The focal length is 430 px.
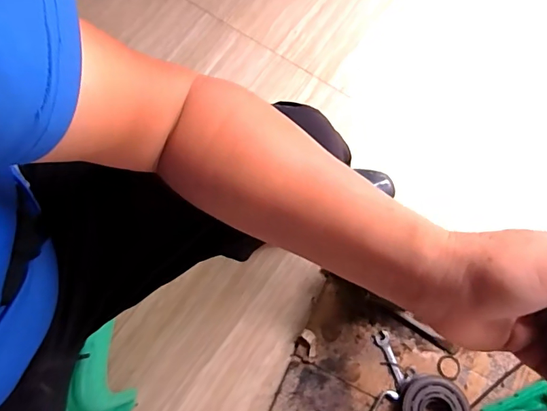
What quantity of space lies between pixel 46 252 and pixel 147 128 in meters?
0.230

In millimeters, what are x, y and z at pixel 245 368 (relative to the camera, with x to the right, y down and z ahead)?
(-53, 297, 820)

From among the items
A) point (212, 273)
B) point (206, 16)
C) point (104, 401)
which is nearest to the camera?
point (104, 401)

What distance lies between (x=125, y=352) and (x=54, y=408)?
1.165 feet

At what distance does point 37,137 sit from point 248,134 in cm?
13.4

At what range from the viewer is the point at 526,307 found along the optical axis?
0.239 metres

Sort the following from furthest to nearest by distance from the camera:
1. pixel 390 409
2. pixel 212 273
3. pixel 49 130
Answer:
pixel 212 273
pixel 390 409
pixel 49 130

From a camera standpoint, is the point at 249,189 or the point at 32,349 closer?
the point at 249,189

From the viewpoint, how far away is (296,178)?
281mm

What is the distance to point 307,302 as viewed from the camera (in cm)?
83.7

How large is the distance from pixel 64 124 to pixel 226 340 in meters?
0.675

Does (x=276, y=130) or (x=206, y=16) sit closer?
(x=276, y=130)

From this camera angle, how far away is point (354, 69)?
3.077 feet

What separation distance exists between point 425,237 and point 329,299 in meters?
0.591

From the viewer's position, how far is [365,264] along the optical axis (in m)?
0.277

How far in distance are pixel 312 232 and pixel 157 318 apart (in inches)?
26.35

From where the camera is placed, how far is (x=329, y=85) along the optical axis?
927 mm

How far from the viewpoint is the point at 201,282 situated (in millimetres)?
872

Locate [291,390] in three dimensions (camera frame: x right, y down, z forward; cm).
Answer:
(3.0, 32.8, 80.2)

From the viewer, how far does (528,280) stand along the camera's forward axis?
23.3 centimetres

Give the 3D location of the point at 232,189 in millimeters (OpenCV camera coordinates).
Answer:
(-29, -12, 297)

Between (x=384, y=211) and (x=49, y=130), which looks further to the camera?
(x=384, y=211)

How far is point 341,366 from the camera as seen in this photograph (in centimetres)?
80.4
